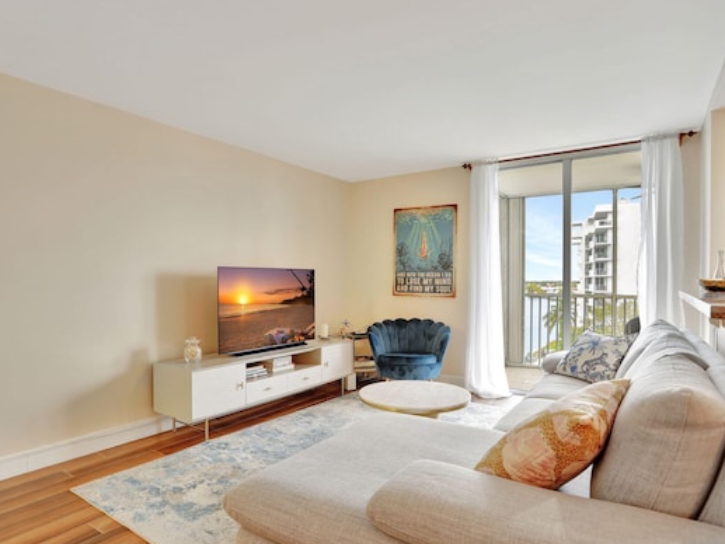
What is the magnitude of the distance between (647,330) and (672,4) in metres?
1.86

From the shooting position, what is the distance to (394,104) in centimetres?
321

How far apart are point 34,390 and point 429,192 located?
404cm

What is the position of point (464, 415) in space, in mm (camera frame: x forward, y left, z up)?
(4012, -886, -1245)

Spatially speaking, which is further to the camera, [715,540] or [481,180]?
[481,180]

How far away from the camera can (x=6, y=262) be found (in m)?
2.70

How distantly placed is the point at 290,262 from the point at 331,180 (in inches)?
49.1

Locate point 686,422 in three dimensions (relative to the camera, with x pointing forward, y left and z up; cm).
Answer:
(117, -81, -37)

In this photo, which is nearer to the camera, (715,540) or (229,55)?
(715,540)

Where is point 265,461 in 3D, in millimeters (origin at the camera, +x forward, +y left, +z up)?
(2978, 629, -1232)

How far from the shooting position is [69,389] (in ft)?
9.84

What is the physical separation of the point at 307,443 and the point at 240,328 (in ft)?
3.57

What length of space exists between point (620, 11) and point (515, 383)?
377 centimetres

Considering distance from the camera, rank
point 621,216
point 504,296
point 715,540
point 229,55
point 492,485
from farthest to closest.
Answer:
point 504,296, point 621,216, point 229,55, point 492,485, point 715,540

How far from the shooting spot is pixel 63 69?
2.62 m

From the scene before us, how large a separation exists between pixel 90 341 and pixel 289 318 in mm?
1678

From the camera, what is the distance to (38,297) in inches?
112

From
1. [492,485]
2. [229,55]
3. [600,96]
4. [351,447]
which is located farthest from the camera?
[600,96]

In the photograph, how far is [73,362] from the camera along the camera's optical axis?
119 inches

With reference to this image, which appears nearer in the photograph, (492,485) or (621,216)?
(492,485)

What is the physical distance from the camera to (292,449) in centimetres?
322

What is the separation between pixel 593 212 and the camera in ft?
15.0

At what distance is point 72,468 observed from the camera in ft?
9.33
